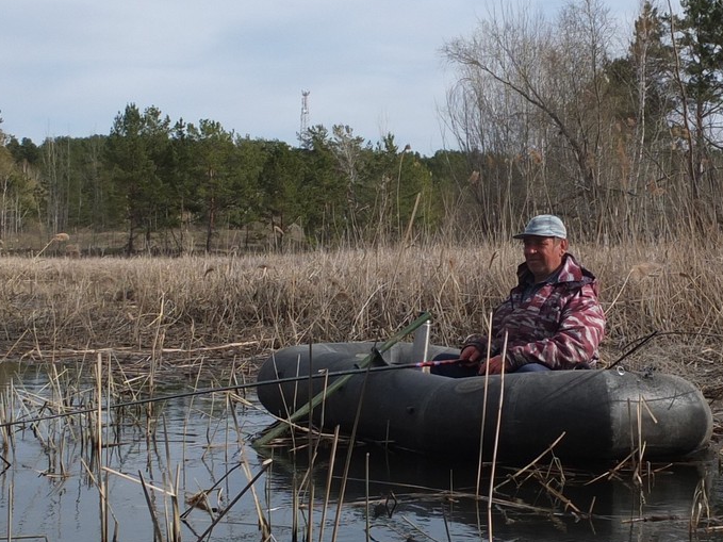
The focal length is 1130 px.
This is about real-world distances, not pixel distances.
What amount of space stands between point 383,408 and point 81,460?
1642mm

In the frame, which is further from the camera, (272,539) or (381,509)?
(381,509)

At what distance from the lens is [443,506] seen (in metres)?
5.12

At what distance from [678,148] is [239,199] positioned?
31.3m

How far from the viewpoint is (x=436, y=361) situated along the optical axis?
20.0 ft

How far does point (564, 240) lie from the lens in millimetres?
6083

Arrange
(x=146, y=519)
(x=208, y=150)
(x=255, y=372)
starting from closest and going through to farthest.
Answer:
(x=146, y=519) < (x=255, y=372) < (x=208, y=150)

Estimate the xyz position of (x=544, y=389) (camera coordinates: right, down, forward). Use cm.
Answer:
(90, 58, 556)

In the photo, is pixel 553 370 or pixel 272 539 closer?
pixel 272 539

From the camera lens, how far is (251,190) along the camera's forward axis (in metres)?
40.4

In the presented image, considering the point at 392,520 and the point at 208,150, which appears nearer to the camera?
the point at 392,520

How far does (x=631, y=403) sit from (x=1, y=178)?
34287 millimetres

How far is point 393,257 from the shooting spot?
34.5 feet

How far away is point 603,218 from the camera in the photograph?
9305 mm

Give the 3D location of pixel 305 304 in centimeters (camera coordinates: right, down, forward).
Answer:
(-54, 32, 1106)

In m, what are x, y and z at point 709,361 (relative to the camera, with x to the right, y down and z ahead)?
(2.45, 0.64, 7.81)

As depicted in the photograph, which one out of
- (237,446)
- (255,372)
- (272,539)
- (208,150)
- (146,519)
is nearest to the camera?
(272,539)

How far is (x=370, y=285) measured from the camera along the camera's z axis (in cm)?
1023

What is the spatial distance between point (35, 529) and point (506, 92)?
21752 millimetres

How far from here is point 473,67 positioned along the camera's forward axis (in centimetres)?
2678

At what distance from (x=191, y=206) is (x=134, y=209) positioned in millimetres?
2024

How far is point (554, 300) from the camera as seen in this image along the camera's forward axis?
609 centimetres

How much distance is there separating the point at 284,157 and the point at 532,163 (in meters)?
30.1
